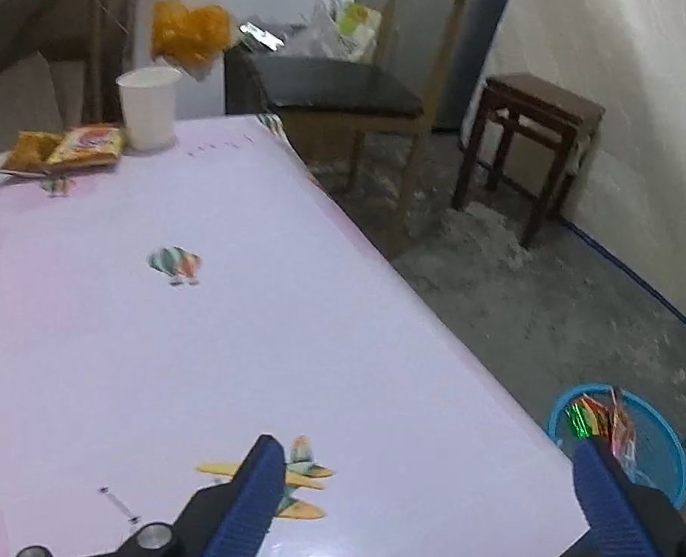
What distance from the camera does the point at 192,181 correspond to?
43.9cm

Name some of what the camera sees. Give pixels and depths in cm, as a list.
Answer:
- dark wooden stool (545, 94): 114.3 cm
- wooden chair (347, 89): 93.2 cm
- basket (667, 447): 55.8 cm
- pink table (43, 332): 27.2 cm
- white cup (147, 108): 44.2 cm

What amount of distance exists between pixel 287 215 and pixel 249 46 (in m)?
1.456

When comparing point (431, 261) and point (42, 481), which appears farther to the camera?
point (431, 261)

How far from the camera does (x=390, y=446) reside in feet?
0.782

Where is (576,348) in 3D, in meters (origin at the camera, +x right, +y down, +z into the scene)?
(0.545, 0.160, 0.992)

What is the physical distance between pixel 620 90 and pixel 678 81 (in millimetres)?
195

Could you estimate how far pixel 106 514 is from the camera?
0.618ft

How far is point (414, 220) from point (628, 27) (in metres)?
0.921

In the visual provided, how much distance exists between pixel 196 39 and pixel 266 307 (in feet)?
4.672

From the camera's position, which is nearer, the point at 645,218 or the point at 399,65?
the point at 645,218

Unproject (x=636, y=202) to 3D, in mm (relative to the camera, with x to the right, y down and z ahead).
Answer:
(876, -256, 1205)

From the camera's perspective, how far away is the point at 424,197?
1.439 metres

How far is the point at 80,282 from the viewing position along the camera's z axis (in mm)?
312

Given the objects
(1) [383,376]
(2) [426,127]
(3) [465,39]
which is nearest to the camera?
(1) [383,376]

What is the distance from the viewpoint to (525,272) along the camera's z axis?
47.25 inches

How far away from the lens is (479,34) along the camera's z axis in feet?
5.336

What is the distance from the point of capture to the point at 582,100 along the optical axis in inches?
47.54
